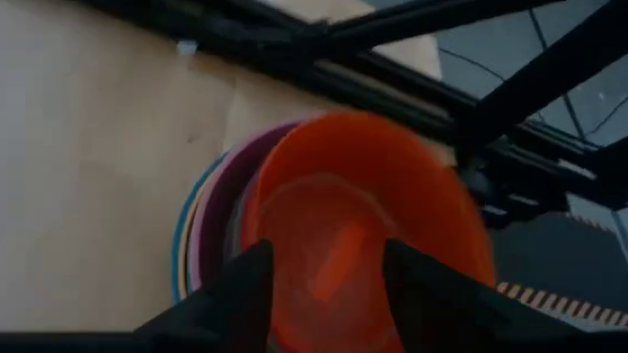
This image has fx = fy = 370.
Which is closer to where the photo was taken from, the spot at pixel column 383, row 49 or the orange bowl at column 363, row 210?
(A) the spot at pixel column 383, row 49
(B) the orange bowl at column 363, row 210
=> B
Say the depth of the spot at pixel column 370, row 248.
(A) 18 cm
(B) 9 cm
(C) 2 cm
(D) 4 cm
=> A
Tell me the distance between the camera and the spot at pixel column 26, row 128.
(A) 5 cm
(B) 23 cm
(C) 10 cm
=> B
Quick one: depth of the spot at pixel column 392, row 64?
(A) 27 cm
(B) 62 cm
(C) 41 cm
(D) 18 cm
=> C
